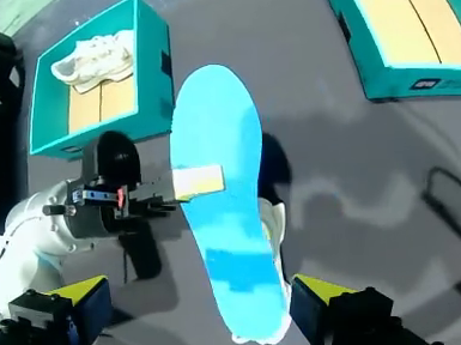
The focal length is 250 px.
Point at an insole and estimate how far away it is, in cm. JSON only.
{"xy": [214, 126], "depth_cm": 21.8}
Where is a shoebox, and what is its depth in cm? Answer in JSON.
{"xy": [138, 102], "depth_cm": 40.8}
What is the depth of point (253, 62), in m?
0.47
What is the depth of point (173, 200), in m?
0.20
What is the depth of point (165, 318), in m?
0.55
